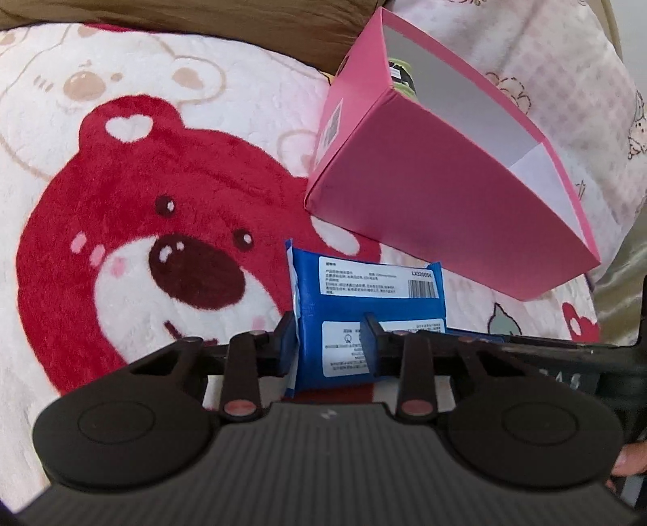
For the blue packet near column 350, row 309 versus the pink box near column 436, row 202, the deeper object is the pink box.
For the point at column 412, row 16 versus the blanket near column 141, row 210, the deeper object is the point at column 412, row 16.
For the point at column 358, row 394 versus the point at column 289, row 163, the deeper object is the point at column 289, row 163.
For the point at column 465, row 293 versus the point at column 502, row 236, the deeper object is the point at column 465, row 293.
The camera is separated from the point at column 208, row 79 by 22 centimeters.
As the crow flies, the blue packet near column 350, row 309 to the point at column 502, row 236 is 13 centimeters.
